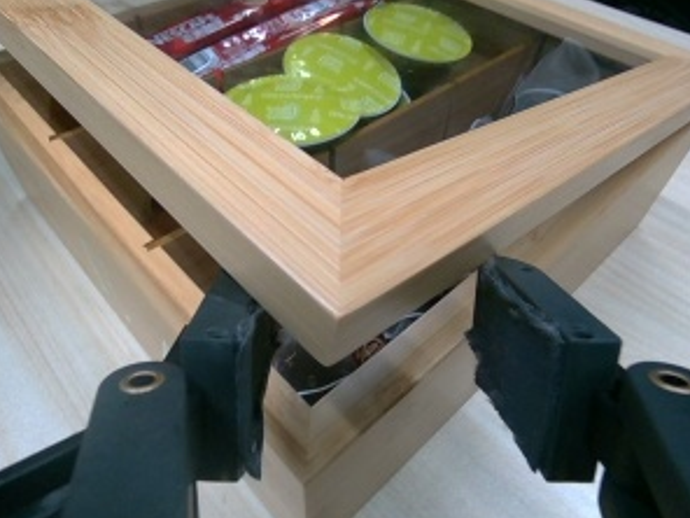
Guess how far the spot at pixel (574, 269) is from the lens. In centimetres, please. 20.0 centimetres
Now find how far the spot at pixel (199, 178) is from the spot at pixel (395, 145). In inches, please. 5.0 inches
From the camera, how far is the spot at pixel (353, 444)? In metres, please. 0.094 metres
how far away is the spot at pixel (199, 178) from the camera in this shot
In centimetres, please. 8.6 centimetres
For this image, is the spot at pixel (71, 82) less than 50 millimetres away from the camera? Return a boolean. false
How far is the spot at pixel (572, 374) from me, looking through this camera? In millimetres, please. 70 millimetres
